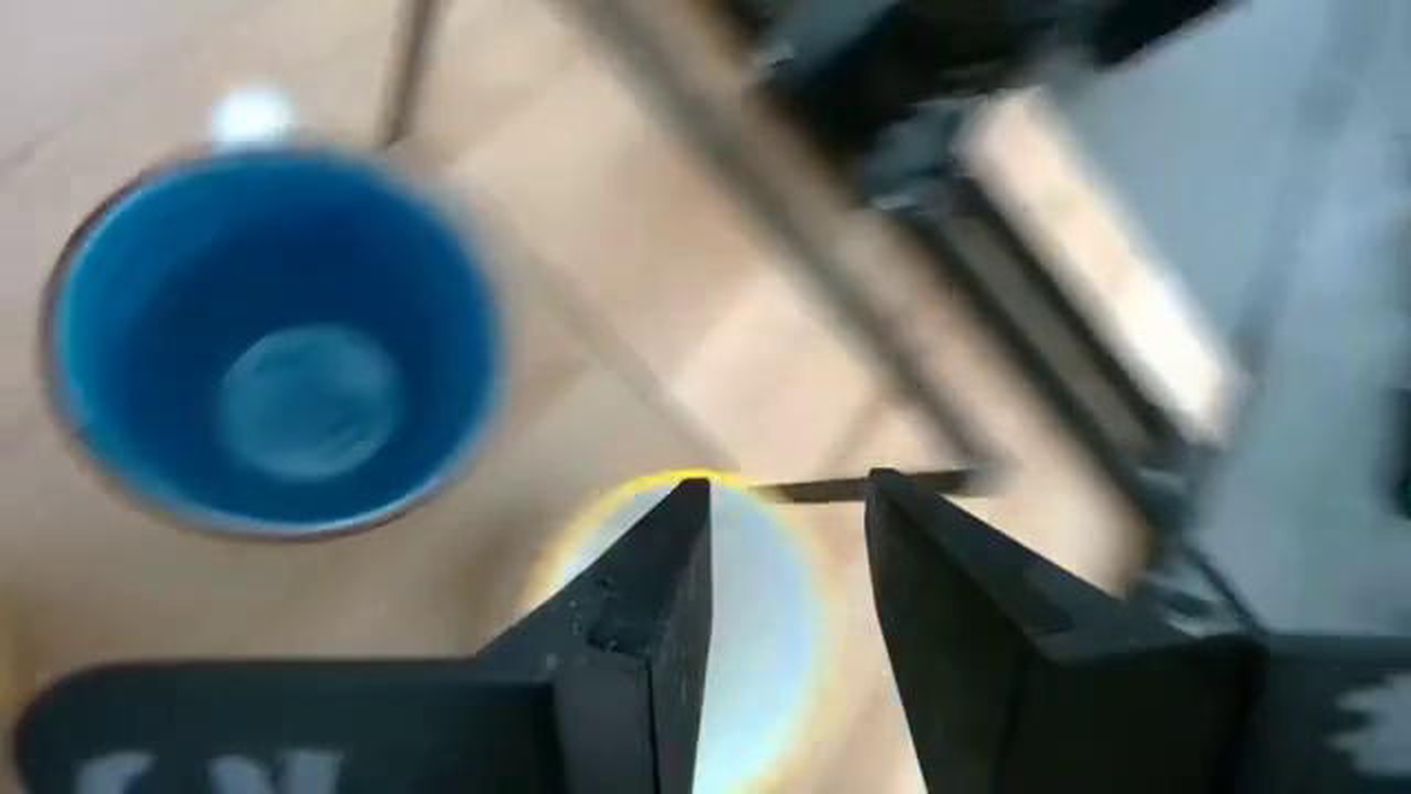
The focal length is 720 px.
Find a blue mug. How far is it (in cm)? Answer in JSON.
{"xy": [272, 323], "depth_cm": 22.2}
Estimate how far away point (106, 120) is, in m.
0.261
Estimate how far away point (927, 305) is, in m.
0.426
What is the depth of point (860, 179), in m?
0.411
